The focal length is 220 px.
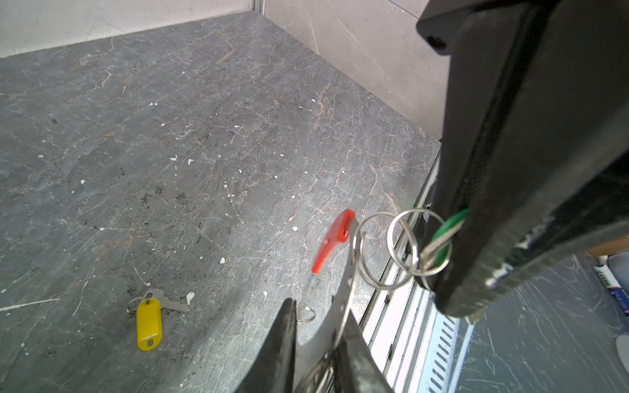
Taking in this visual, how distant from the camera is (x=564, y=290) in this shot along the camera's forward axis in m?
0.433

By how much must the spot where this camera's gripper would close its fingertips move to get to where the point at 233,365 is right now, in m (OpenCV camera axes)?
(-0.090, 0.138, 0.153)

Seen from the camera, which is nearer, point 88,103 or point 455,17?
point 455,17

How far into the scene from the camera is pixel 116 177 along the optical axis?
1.046 feet

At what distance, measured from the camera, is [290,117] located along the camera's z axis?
490 mm

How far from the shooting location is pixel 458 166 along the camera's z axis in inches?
2.44

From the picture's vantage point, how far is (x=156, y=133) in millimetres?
375

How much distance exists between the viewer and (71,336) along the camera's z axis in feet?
0.740

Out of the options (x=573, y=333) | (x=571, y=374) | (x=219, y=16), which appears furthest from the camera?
(x=219, y=16)

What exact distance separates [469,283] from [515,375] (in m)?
0.429

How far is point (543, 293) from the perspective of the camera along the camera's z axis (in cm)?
41.5

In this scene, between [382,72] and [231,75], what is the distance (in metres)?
0.426

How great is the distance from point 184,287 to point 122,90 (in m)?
0.364

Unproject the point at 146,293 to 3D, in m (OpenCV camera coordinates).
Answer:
(-0.198, 0.118, 0.259)

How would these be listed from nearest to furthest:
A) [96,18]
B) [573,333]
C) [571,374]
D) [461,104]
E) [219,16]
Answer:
[461,104]
[571,374]
[573,333]
[96,18]
[219,16]

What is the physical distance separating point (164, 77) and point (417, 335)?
2.053ft

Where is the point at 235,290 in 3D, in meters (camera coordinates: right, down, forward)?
(-0.102, 0.128, 0.286)

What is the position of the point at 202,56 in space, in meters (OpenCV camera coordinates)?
(-0.264, -0.285, 0.518)

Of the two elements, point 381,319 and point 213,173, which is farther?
point 213,173

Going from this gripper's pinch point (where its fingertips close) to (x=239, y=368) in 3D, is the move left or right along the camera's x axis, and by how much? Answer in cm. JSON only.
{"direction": "left", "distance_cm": 8.3}

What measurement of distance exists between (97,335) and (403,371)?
14.08 inches

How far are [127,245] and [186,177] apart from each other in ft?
0.376

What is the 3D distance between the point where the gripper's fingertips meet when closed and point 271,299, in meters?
0.224

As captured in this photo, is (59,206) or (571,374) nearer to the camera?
(59,206)

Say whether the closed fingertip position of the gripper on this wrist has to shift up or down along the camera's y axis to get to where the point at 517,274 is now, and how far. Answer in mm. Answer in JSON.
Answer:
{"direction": "up", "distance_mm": 26}

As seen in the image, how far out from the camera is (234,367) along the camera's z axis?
0.246 metres

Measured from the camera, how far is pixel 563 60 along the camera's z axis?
0.133ft
